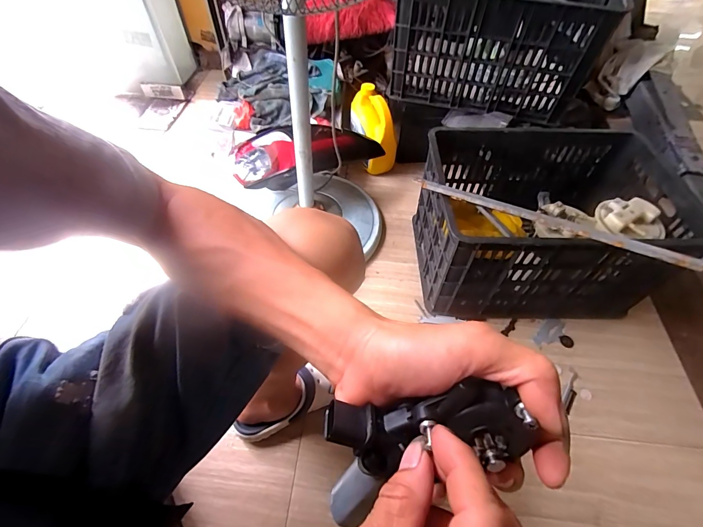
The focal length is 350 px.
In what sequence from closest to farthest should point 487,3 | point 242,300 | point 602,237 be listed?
1. point 242,300
2. point 602,237
3. point 487,3

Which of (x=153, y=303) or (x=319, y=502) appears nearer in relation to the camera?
(x=153, y=303)

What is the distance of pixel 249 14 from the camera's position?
3.465ft

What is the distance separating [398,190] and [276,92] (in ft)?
1.481

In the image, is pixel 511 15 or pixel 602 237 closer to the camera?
pixel 602 237

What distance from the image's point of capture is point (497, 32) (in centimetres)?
78.7

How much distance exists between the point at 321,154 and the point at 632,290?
761mm

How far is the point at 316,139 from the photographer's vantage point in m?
0.885

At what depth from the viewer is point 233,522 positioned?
0.588 meters

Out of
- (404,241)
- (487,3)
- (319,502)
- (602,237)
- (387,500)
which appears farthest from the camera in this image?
(404,241)

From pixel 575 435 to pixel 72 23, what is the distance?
1979mm

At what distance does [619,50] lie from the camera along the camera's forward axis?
139.2cm

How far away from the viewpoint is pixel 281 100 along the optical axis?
3.313ft

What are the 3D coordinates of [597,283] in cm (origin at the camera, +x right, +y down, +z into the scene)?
(50.8, 4.1, 72.8)

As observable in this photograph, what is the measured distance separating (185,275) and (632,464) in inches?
32.16

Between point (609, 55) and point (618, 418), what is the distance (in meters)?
1.413

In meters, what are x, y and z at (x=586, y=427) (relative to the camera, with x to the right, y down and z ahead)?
(0.453, 0.316, 0.680)

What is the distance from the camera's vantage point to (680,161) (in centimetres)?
103.0

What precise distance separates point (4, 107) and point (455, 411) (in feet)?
1.002

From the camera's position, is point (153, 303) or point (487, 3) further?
point (487, 3)

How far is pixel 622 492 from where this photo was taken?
2.009 feet

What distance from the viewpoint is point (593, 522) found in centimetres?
59.0

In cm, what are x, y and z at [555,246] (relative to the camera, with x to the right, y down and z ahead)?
(34.8, -2.8, 60.0)
